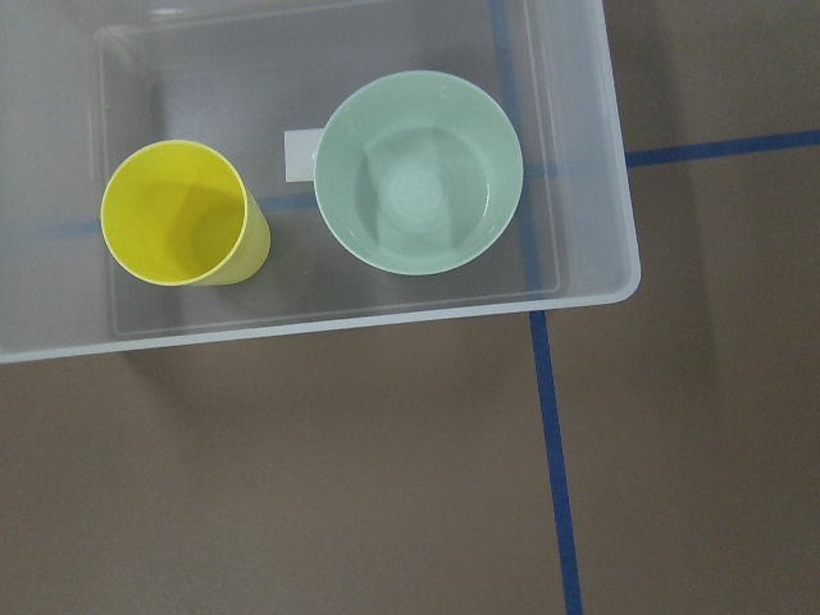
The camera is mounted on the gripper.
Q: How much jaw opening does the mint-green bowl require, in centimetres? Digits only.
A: 11.9
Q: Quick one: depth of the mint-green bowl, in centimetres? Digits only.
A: 38.4
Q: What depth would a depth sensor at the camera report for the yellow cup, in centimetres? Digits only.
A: 37.4
